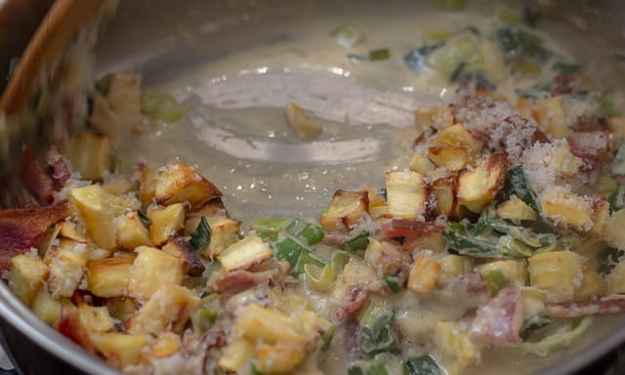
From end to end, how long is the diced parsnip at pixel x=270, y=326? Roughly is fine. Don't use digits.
one inch

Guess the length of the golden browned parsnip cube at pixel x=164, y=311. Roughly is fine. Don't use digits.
one inch

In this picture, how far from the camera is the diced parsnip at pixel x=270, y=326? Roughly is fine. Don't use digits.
fifteen inches

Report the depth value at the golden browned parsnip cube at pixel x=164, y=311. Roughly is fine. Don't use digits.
fifteen inches

